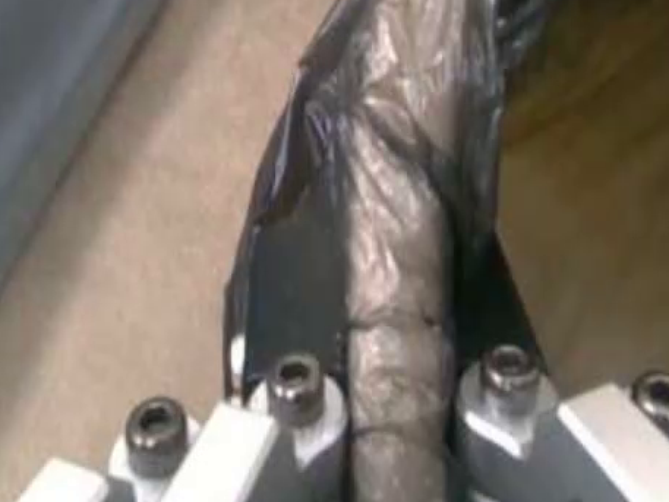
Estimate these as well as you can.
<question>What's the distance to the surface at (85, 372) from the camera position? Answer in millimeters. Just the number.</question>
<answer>573</answer>
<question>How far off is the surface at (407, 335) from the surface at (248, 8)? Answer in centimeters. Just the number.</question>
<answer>70.4</answer>
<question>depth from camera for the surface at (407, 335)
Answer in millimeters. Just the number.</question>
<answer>110</answer>
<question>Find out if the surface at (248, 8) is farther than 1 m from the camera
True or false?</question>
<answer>false</answer>
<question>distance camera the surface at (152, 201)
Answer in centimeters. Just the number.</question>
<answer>65.4</answer>
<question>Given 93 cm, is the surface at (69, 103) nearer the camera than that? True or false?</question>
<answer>true</answer>
